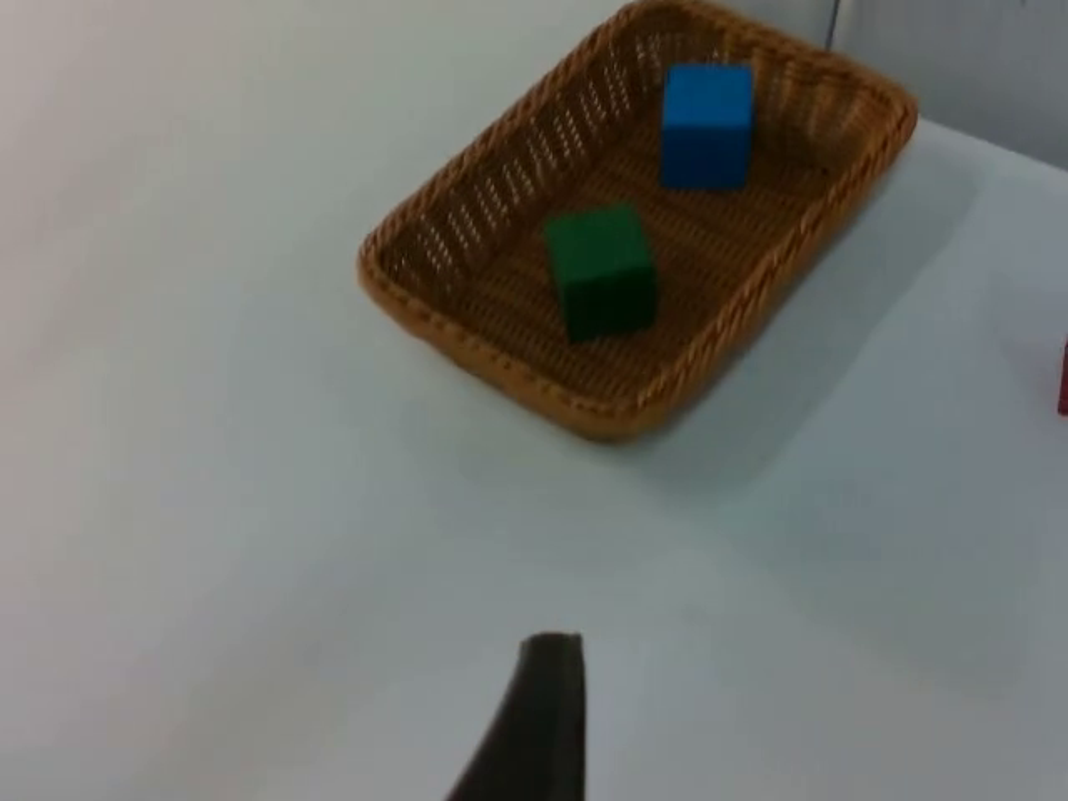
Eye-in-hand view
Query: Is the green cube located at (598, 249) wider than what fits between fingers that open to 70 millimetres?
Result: No.
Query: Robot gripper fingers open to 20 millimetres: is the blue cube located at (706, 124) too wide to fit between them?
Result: Yes.
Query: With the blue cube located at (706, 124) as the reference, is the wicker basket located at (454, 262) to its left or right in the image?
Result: Left.
